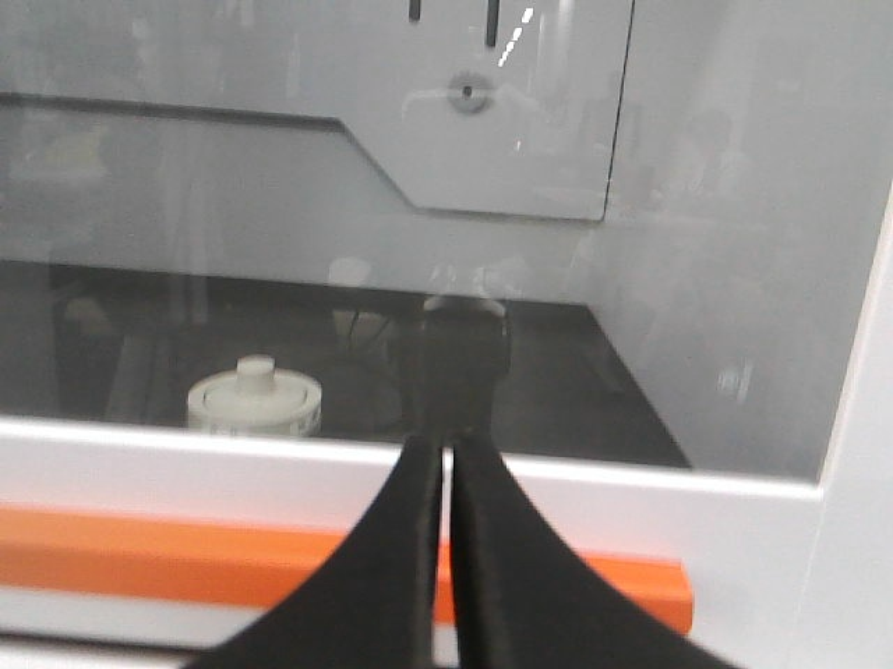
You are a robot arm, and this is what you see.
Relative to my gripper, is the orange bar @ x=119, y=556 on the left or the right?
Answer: Left
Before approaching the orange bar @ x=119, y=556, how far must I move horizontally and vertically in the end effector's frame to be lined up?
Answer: Left by 5.2 inches, down by 4.7 inches
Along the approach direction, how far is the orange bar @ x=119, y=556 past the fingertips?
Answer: 4.8 inches
